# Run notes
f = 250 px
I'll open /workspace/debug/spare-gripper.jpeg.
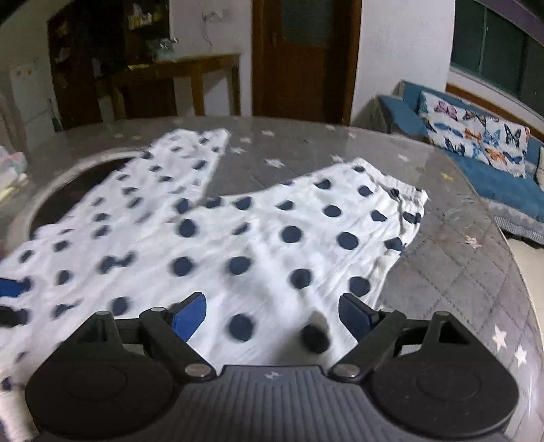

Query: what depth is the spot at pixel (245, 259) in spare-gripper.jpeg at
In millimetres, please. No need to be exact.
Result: 205 mm.
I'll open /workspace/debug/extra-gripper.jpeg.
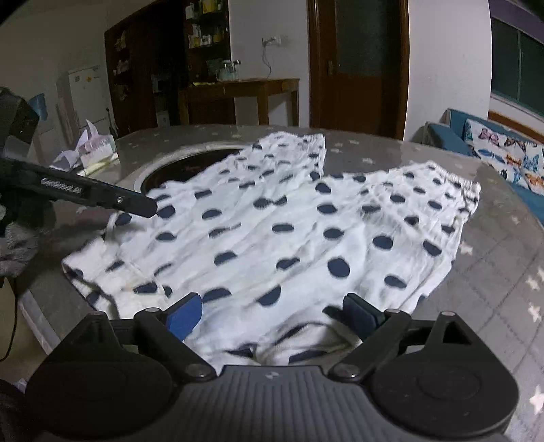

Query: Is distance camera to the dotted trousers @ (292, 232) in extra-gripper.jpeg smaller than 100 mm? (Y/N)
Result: N.
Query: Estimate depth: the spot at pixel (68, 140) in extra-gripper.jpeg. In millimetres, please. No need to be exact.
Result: 2473 mm.
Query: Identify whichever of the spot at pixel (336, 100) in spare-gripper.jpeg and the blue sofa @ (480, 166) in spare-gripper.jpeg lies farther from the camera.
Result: The spot at pixel (336, 100) in spare-gripper.jpeg.
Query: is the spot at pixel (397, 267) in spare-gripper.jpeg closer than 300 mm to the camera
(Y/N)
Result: Y.
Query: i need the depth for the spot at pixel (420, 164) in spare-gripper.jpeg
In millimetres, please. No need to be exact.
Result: 379 mm.
